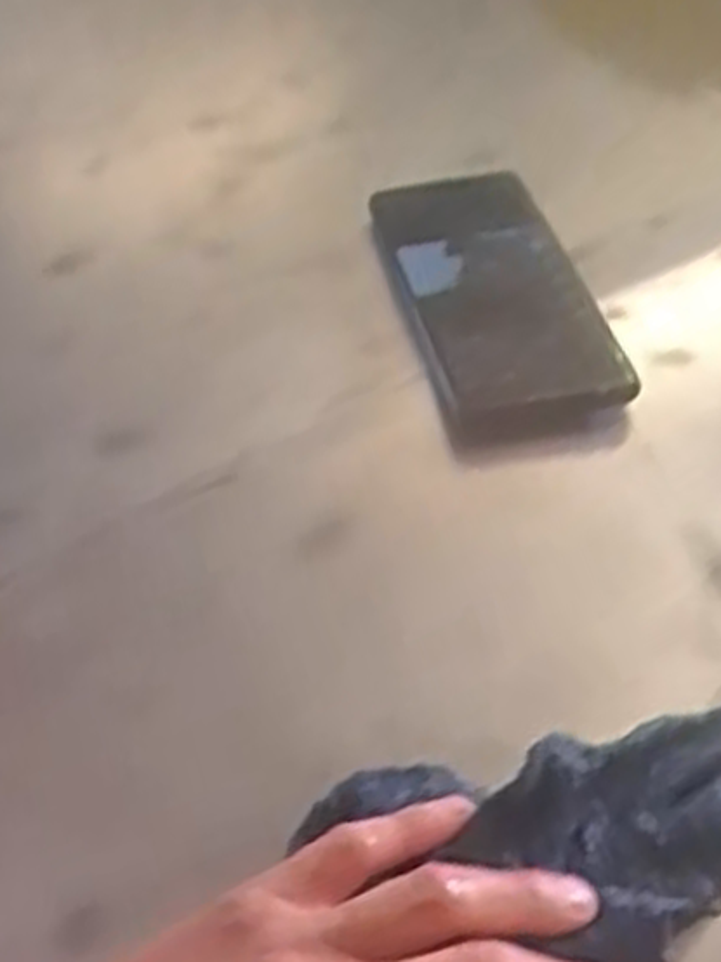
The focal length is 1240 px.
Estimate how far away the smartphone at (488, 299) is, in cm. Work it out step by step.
Edge pixels: (456, 177), (549, 409)
Real size across the view ≈ 11.3 cm
Apparent size = √((549 − 456)² + (409 − 177)²) = 250 px
Depth = focal length × real size ÷ apparent size = 1240 × 11.3 ÷ 250 = 56.0 cm
